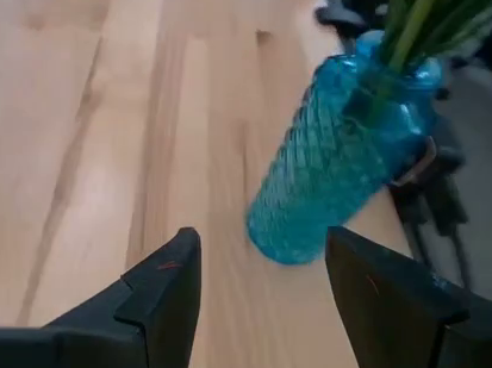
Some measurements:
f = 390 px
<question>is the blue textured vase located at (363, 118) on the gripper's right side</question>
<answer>yes</answer>
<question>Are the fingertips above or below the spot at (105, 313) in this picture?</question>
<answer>The fingertips appear above the spot at (105, 313) in the picture.</answer>
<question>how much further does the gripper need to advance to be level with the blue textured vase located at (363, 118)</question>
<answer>Approximately 2.5 inches.</answer>
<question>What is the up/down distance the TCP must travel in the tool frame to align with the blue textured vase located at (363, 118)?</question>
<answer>Offset is 1.0 inches up.</answer>
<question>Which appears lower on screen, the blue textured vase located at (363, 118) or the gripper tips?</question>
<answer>The gripper tips are lower in the shot.</answer>
